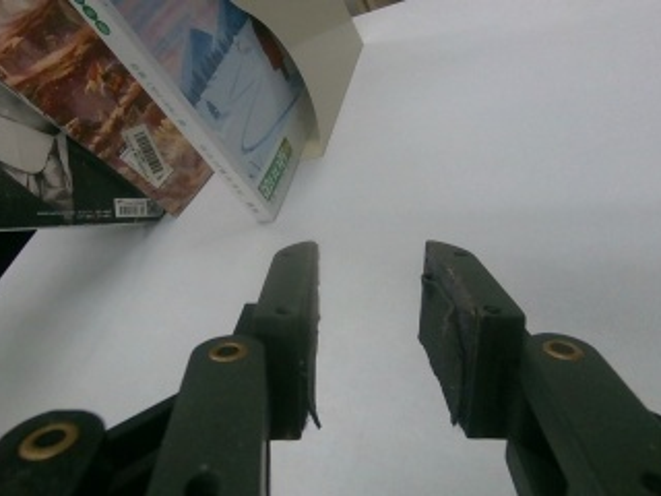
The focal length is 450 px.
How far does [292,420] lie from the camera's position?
7.7 cm

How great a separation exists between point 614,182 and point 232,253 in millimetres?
219

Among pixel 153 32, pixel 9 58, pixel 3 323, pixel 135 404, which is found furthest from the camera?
pixel 3 323

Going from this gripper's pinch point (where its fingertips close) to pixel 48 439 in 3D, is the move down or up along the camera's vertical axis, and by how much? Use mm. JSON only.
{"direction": "down", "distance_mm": 17}

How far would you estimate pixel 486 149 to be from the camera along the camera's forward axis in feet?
0.811

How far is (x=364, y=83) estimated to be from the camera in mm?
343

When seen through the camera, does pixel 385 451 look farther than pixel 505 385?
Yes

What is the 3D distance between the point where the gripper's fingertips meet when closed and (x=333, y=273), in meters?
0.134

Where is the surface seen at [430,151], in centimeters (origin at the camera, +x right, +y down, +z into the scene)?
(5.9, -5.7, 26.6)

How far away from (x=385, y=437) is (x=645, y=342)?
10.3 centimetres

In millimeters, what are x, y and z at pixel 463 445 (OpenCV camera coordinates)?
(50, 74, 168)

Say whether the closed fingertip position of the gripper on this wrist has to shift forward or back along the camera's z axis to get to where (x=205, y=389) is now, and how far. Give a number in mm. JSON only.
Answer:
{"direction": "back", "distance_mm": 51}

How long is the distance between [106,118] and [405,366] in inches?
10.86

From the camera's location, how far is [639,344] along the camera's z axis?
0.525ft

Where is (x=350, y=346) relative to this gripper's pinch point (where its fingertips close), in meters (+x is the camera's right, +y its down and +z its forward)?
(0.001, 0.040, 0.103)

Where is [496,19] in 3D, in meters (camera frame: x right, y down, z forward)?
(0.116, -0.159, 0.312)

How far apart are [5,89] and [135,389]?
0.223 meters

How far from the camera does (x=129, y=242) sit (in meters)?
0.372

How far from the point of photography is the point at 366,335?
21.4 cm

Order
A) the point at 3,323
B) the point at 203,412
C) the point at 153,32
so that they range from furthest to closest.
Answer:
the point at 3,323 → the point at 153,32 → the point at 203,412

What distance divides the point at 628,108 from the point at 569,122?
26 millimetres

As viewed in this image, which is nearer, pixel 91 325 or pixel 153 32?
pixel 153 32

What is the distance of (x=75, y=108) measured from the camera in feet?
1.025

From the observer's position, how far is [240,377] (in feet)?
0.210

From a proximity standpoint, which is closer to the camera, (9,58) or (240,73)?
(240,73)

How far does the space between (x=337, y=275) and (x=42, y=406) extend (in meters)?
0.225

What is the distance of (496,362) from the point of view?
0.244ft
